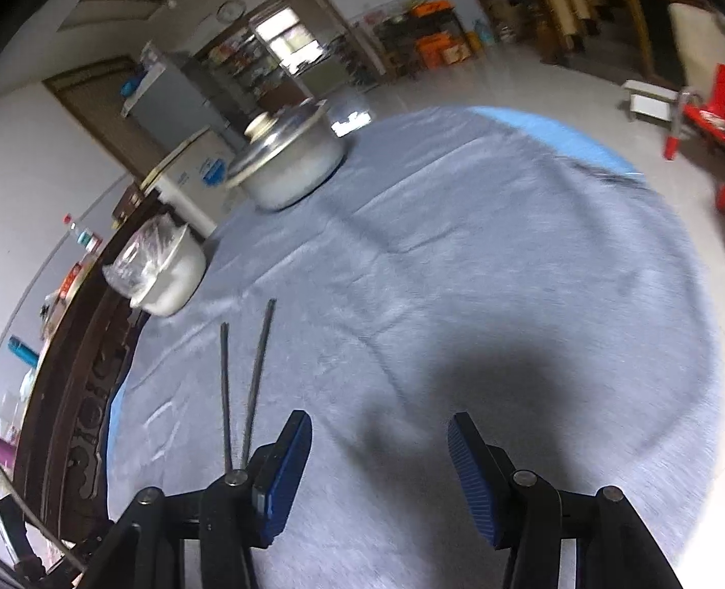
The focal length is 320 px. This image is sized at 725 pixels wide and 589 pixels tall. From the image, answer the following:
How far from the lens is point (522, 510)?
0.057m

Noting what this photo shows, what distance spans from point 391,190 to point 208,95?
294.5 cm

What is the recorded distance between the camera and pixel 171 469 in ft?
0.882

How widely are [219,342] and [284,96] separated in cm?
453.8

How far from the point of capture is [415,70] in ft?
10.826

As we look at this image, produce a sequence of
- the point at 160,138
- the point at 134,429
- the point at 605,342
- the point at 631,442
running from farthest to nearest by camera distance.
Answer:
the point at 160,138 → the point at 134,429 → the point at 605,342 → the point at 631,442

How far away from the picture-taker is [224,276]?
46.4cm

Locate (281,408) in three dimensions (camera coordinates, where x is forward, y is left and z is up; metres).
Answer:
(0.236, 0.067, -0.090)

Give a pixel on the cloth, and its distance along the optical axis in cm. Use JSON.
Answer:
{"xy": [473, 281], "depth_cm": 21.2}

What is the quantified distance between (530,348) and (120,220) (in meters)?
1.832

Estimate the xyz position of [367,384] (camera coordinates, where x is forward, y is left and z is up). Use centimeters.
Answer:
(20.6, -0.3, -6.0)

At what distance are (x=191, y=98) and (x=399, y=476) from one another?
10.229ft

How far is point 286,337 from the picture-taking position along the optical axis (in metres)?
0.285

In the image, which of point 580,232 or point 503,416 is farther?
point 580,232

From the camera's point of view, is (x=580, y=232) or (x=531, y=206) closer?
(x=580, y=232)

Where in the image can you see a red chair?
(713, 122)

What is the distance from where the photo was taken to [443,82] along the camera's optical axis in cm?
253.4

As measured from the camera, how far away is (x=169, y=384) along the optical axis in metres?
0.377

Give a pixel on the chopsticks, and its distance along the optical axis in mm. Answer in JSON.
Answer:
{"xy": [256, 380], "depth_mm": 273}

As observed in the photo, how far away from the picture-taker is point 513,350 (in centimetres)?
16.7
